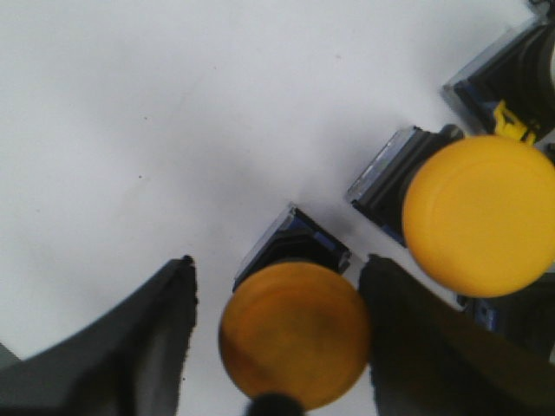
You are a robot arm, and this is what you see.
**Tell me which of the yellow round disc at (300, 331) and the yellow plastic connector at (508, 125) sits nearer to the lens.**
yellow round disc

